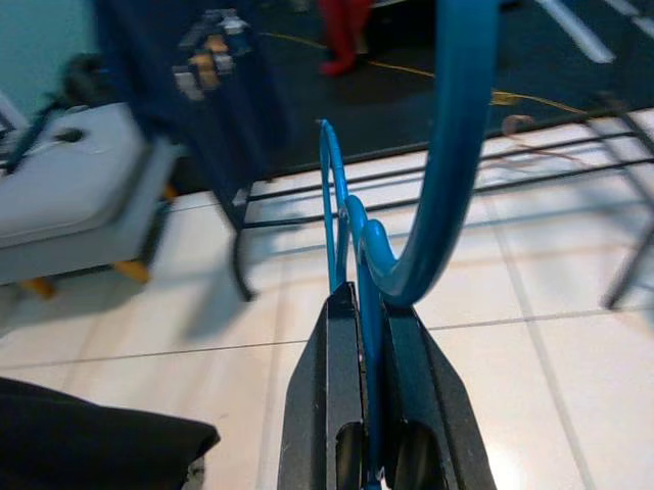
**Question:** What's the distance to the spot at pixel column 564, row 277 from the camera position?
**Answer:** Approx. 859 mm

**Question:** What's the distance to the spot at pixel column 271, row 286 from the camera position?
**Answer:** Approx. 1023 mm

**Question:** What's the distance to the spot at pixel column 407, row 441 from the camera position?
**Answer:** Approx. 67 mm

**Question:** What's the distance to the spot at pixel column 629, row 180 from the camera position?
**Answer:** Approx. 983 mm

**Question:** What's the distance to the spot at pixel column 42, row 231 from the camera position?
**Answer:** Approx. 902 mm

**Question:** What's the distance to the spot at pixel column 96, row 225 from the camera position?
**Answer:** Approx. 909 mm

